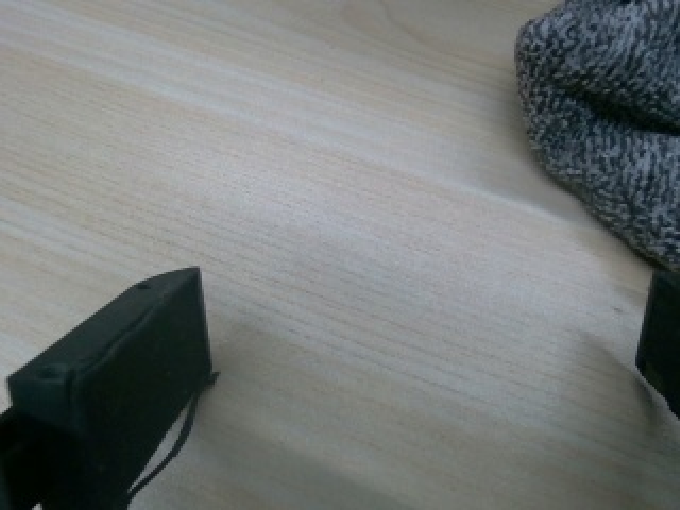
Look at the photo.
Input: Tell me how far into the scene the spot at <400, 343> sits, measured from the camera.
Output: 10.0 cm
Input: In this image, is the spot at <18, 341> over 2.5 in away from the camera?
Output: yes
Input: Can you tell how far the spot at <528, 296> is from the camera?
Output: 10.3 cm
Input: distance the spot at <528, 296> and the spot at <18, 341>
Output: 11.3 cm
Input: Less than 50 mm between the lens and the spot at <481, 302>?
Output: no
